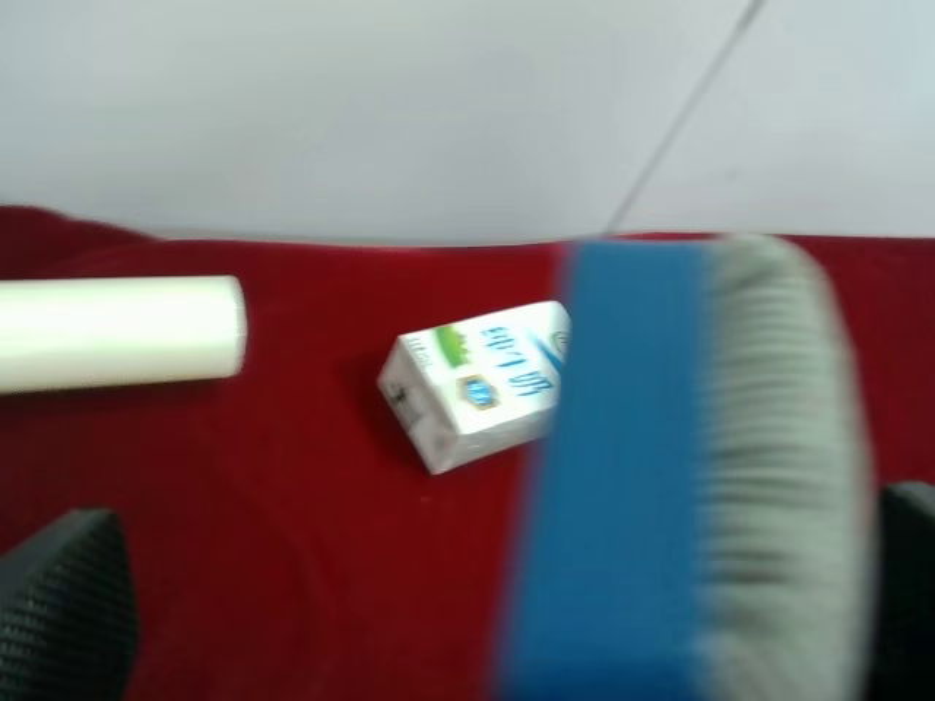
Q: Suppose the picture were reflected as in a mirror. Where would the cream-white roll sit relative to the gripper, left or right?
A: Right.
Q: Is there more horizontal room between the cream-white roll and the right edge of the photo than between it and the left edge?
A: Yes.
